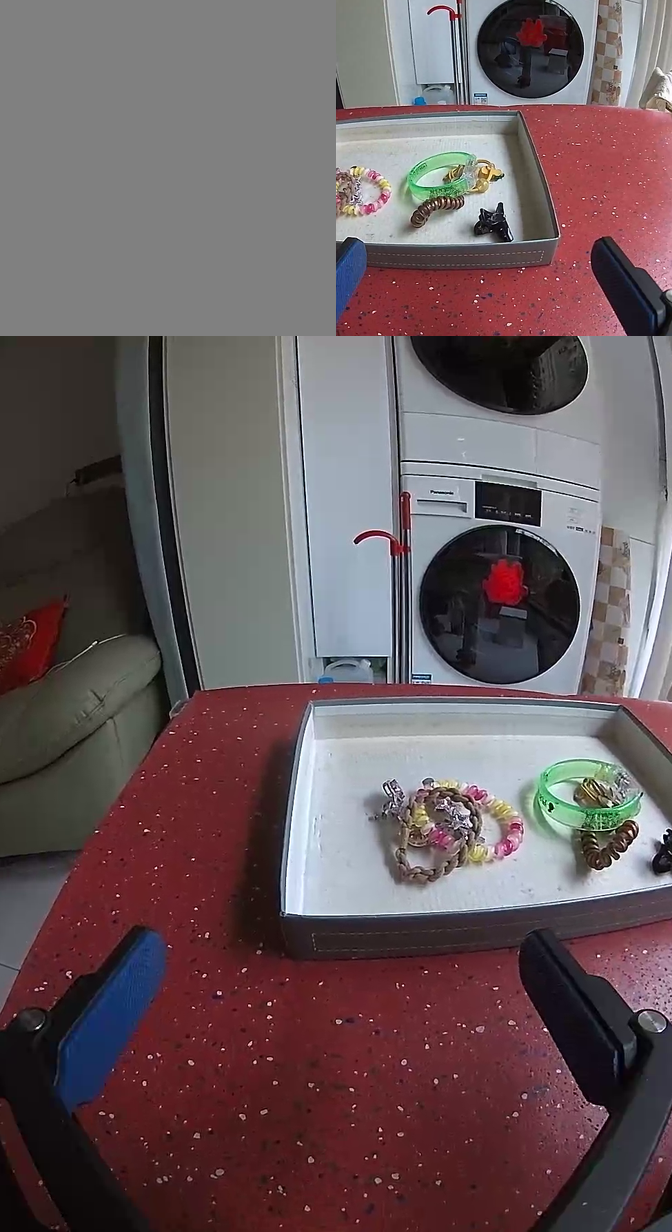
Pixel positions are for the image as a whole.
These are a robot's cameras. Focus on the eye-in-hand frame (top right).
Give me the depth of point [425, 174]. Answer in cm. A rough figure will do. Use a full sentence. Point [425, 174] is at a depth of 29 centimeters.
depth of point [671, 15]
Answer in cm. A rough figure will do. Use a full sentence. The estimated depth of point [671, 15] from the camera is 81 centimeters.
Point [568, 118] vs point [665, 109], which is nearer the lens? Use a full sentence. Comparing how far point [568, 118] and point [665, 109] are from the camera, the nearer is point [568, 118].
I need to know which of point [652, 157] and point [576, 96] is farther from the camera. Use a full sentence. Between point [576, 96] and point [652, 157], the one that lies farther from the camera is point [576, 96].
How far does point [587, 319] lie from the point of view of this shot in cm? A rough figure will do. Use a full sentence. The camera's distance to point [587, 319] comes out to 17 centimeters.
Straight-line distance, point [425, 174] to point [568, 118] in cm? A rough figure will do. Use a full sentence. The real-world distance between point [425, 174] and point [568, 118] is approximately 25 centimeters.
